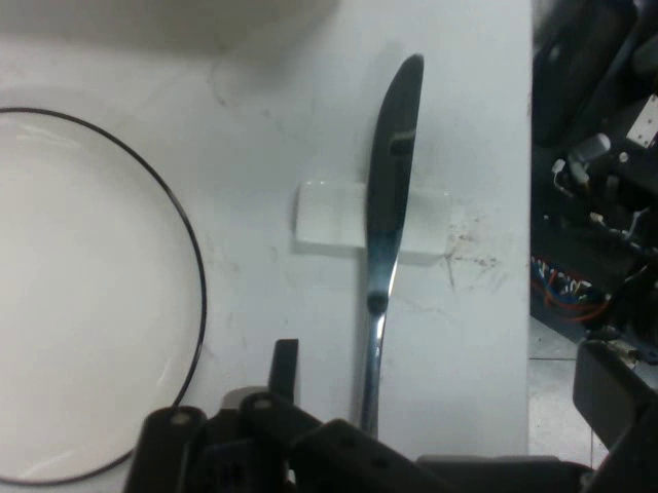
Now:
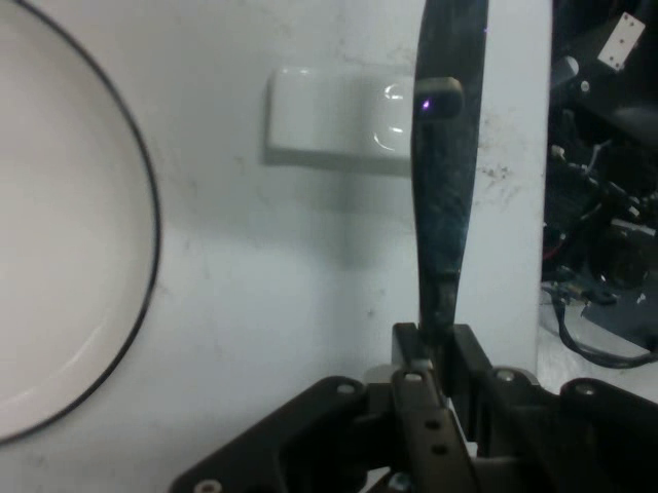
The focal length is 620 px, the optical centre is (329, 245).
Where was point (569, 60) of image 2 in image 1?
[601, 136]
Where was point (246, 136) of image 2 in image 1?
[278, 231]
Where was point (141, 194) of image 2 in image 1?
[196, 277]
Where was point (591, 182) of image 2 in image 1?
[633, 246]
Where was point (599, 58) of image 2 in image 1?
[628, 136]
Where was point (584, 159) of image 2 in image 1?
[625, 225]
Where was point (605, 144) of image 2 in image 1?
[644, 211]
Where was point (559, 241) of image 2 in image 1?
[605, 301]
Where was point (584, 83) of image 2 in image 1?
[623, 154]
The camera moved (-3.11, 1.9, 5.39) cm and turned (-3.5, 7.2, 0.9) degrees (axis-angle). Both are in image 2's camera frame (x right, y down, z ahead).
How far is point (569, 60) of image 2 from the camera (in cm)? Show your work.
Same point in image 1: (601, 136)
Lens distortion: small
Corrected for the turn = (601, 136) rotated by (3.5, -7.2, -0.9) degrees = (513, 99)
Shift in x = 513 - 569 = -56 px
Pixels from centre = 513 - 329 = 184 px
Depth = (focal length * move right - pixels from centre * move ahead) / shift = (620 * (-3.11) - 184 * 5.39) / (-56) = (-1928.2 - 991.76) / (-56) = -2919.96 / (-56) = 52.1 cm
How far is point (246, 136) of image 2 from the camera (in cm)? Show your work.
Same point in image 1: (278, 231)
Lens distortion: small
Corrected for the turn = (278, 231) rotated by (3.5, -7.2, -0.9) degrees = (197, 194)
Shift in y = 194 - 136 = 58 px
Pixels from centre = 194 - 245 = -51 px
Depth = (focal length * move down - pixels from centre * move ahead) / shift = (620 * 1.9 - (-51) * 5.39) / 58 = (1178 - (-274.89)) / 58 = 1452.89 / 58 = 25.0 cm
